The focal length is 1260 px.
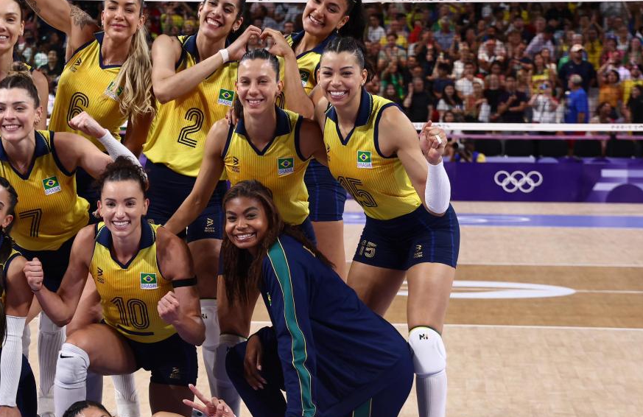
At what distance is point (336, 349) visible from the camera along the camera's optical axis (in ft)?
16.1

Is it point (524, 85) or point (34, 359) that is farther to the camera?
point (524, 85)

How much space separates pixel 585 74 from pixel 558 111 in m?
0.67

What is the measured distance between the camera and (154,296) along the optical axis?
534 cm

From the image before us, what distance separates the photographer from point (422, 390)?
5.15m

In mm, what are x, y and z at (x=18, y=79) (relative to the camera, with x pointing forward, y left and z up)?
(5500, 1333, 571)

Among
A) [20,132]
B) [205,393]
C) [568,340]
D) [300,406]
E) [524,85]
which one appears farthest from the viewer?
[524,85]

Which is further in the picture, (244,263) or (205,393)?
(205,393)

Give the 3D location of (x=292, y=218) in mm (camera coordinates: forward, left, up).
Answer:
(5686, 130, -45)

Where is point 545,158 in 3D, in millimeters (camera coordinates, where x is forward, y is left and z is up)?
(19302, -3351, 750)

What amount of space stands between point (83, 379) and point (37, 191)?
0.98 m

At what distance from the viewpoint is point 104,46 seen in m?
6.21

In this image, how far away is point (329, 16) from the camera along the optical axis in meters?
6.19

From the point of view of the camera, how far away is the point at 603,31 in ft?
63.3

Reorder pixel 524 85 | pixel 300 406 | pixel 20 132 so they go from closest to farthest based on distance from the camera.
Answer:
pixel 300 406, pixel 20 132, pixel 524 85

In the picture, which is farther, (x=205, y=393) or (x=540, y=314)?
(x=540, y=314)

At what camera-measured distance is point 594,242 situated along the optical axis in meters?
14.1

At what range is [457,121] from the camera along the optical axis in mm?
17877

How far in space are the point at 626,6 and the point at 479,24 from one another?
2259 millimetres

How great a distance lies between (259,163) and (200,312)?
71 centimetres

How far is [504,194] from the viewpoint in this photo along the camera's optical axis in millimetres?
19294

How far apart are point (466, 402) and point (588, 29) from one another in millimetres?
13506

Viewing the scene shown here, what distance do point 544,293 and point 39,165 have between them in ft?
19.0
